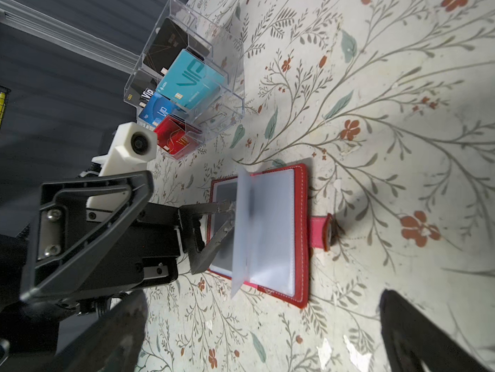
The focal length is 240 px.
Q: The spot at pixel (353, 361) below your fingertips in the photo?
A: yes
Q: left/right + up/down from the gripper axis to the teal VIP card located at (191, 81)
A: left: 0.088 m, up: 0.045 m
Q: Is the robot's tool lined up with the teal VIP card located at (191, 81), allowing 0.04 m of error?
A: no
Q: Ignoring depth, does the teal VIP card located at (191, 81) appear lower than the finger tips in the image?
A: no
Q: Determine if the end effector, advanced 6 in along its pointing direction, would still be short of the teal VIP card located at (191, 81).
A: yes
